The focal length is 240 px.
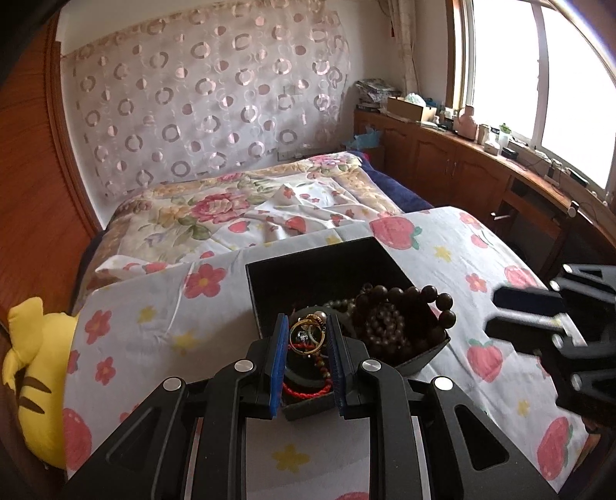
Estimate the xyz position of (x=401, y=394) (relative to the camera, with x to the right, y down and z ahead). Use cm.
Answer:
(3.0, 4.2, 6.3)

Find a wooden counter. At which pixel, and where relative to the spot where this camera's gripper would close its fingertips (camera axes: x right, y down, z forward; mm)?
(481, 165), offset (971, -568, 845)

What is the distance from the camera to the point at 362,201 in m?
0.92

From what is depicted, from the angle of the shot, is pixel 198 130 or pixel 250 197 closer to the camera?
pixel 250 197

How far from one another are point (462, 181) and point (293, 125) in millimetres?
1386

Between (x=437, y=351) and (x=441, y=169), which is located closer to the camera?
(x=437, y=351)

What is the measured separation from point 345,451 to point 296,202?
86.1cm

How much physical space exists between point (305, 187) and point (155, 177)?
4.587ft

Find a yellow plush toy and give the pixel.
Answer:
(31, 369)

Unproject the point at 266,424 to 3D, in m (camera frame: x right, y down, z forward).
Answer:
(-0.032, 0.129, 0.153)

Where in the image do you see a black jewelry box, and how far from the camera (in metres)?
(327, 265), 0.226 metres

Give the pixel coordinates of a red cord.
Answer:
[309, 395]

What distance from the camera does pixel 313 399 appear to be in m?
0.12

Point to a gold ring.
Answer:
(306, 335)

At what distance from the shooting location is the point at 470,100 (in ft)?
3.98

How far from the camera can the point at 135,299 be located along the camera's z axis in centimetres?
24.5

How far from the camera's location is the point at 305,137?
1.85 meters

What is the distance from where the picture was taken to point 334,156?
4.222 ft

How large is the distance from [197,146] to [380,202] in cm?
150.7

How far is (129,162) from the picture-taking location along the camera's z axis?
138.8 centimetres

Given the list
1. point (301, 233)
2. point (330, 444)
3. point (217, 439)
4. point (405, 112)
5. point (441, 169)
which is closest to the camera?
point (217, 439)

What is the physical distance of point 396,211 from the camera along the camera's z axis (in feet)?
2.94
